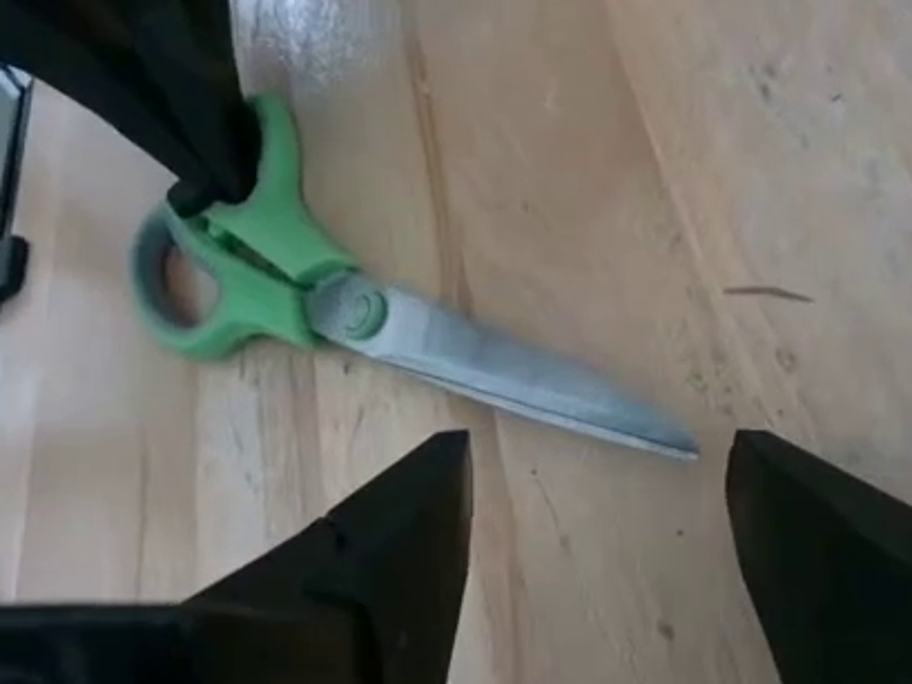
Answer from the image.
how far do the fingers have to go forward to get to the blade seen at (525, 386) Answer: I'd say 27 millimeters.
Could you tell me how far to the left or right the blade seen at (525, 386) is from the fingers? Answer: I'd say 12 millimeters to the left.
